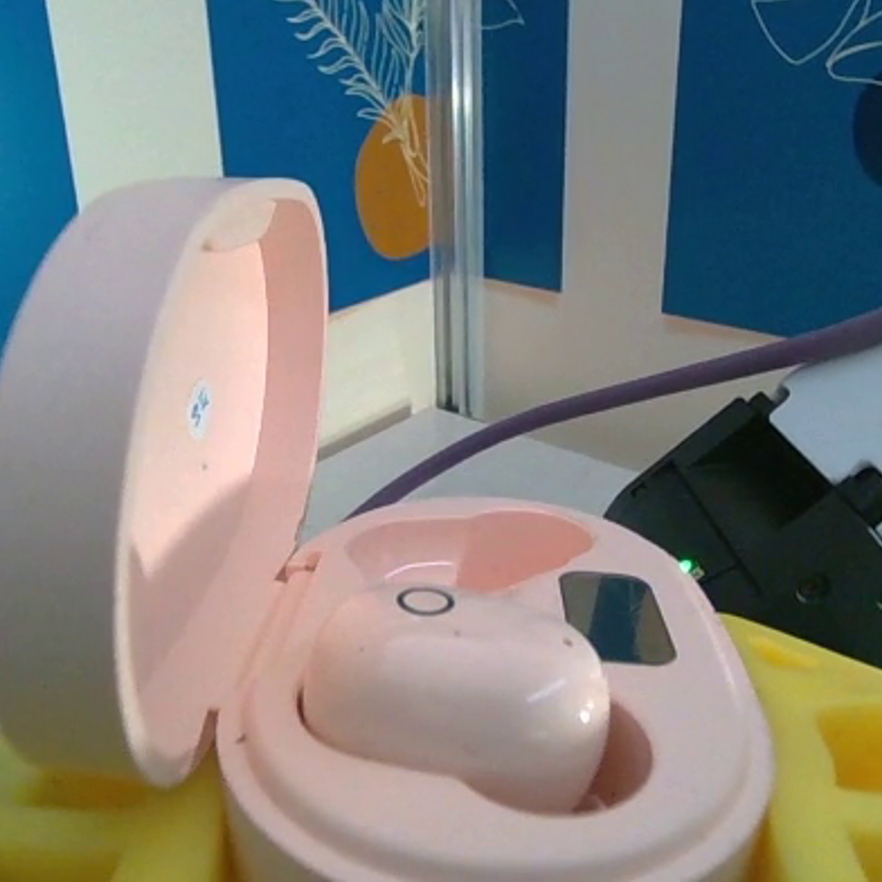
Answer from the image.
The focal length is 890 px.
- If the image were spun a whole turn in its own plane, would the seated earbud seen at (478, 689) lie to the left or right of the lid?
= right
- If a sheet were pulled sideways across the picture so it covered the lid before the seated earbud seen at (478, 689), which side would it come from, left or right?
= left
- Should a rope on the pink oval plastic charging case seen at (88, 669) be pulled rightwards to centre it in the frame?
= yes
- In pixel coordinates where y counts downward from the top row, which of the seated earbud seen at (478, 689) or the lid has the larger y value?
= the seated earbud
